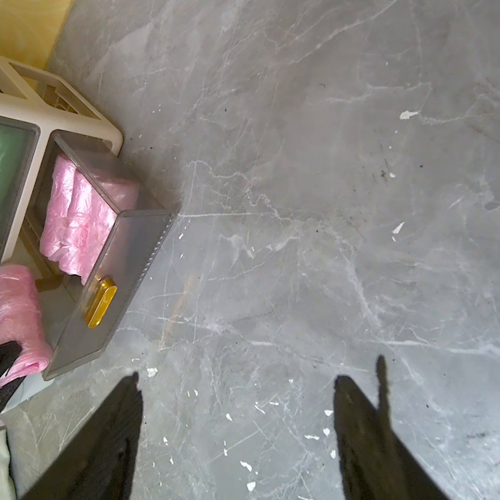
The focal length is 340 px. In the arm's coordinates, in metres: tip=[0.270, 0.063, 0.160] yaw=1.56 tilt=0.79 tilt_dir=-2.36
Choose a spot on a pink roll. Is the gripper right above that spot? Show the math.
Pink roll: pixel (11, 297)
Where the gripper would land: (369, 298)
Gap right in the image ~ -0.255 m
Gap up in the image ~ -0.013 m
Image right, in the arm's axes = (cos(yaw), sin(yaw)) = (cos(1.56), sin(1.56)) = (0.011, 1.000)
Image up, in the arm's axes = (-sin(yaw), cos(yaw)) = (-1.000, 0.011)
Move = gap right * image right + gap up * image up = -0.255 * (0.011, 1.000) + (-0.013) * (-1.000, 0.011) = (0.010, -0.255) m
New position = tip + move = (0.270, 0.063) + (0.010, -0.255) = (0.280, -0.192) m
Distance to move = sqrt(0.010**2 + (-0.255)**2) = 0.255 m
Lined up (within 0.02 m)? 0.255 >= 0.02, so no
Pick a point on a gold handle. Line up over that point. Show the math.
Gold handle: pixel (107, 287)
Where the gripper would land: (369, 298)
Gap right in the image ~ -0.202 m
Gap up in the image ~ -0.007 m, after correcting for the viewing angle (in raw pixels, the point is above the landing spot)
Image right, in the arm's axes = (cos(yaw), sin(yaw)) = (cos(1.56), sin(1.56)) = (0.011, 1.000)
Image up, in the arm's axes = (-sin(yaw), cos(yaw)) = (-1.000, 0.011)
Move = gap right * image right + gap up * image up = -0.202 * (0.011, 1.000) + (-0.007) * (-1.000, 0.011) = (0.005, -0.202) m
New position = tip + move = (0.270, 0.063) + (0.005, -0.202) = (0.275, -0.139) m
Distance to move = sqrt(0.005**2 + (-0.202)**2) = 0.202 m
Lined up before the move (within 0.02 m)? 0.202 >= 0.02, so no
